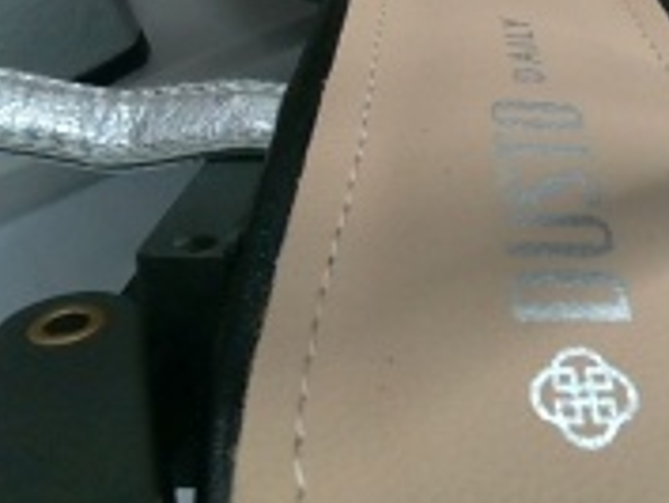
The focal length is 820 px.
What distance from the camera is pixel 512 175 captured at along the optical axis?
0.082 metres

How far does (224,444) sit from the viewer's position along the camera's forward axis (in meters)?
0.065

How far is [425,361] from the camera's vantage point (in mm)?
68

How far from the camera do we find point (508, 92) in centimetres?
9.1

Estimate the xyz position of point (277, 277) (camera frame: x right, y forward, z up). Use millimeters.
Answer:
(-5, 75, -2)

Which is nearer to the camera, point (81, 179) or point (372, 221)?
point (372, 221)

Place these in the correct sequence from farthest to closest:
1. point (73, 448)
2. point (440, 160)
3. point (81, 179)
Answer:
point (81, 179), point (440, 160), point (73, 448)

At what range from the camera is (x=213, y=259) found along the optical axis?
79 mm

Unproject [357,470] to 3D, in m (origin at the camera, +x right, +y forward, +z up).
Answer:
(0.002, 0.063, -0.016)

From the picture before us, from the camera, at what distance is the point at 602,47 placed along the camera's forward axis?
0.096 meters

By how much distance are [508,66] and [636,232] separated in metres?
0.029

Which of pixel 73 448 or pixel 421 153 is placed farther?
pixel 421 153

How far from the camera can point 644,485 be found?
0.060 metres

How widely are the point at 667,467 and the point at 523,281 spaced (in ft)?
0.066

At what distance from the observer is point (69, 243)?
0.171 meters

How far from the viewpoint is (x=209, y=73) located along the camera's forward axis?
18.4cm

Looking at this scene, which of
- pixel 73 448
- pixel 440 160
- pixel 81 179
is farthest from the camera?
pixel 81 179

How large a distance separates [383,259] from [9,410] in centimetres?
3.2

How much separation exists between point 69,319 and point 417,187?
0.034 meters

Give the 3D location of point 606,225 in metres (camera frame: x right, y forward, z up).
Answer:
(0.026, 0.077, 0.003)

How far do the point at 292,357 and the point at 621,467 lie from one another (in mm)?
27

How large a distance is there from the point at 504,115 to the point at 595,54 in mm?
17

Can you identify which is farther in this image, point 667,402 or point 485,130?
point 485,130
